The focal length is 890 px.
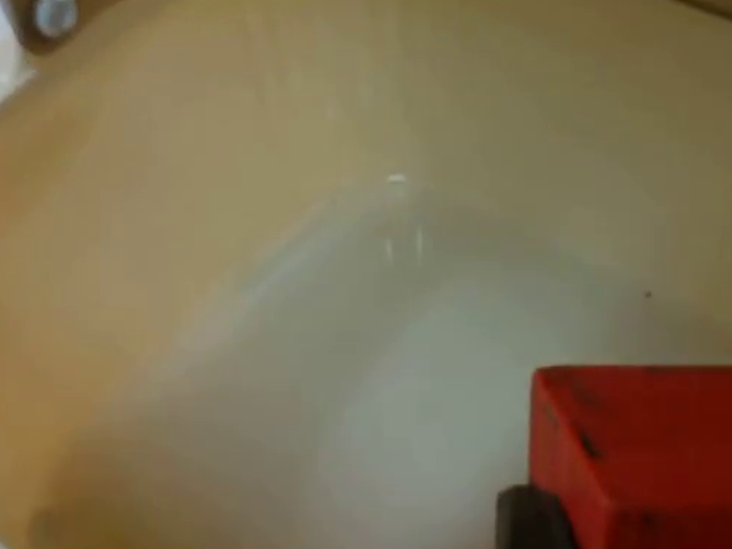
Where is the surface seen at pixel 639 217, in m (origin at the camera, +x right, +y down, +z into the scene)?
(0.101, -0.021, 0.329)

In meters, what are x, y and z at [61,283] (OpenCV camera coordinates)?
(-0.096, 0.003, 0.289)

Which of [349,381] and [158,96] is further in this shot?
[349,381]

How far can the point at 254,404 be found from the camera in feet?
1.09

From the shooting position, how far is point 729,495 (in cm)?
9.0

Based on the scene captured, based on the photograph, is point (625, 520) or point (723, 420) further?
point (723, 420)

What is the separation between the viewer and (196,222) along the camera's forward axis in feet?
1.09

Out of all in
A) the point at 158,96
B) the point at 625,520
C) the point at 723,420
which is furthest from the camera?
the point at 158,96

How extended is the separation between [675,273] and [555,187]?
5.5cm

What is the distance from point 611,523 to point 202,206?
0.26m

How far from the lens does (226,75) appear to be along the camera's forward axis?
312 mm

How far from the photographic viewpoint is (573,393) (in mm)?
119

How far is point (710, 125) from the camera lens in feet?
0.94

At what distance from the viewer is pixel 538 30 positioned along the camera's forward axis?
0.30m

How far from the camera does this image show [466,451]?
1.037 ft

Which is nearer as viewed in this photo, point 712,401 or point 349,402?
point 712,401

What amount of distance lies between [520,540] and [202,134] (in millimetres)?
243

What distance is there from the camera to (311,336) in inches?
13.81

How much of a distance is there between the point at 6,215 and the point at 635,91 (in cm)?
19.7

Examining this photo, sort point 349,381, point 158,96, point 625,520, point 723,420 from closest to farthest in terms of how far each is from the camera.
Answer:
point 625,520 → point 723,420 → point 158,96 → point 349,381

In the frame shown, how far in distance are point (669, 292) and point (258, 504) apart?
172mm

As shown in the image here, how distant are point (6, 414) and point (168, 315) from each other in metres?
0.07

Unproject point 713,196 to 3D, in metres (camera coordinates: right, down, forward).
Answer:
(0.118, -0.027, 0.304)
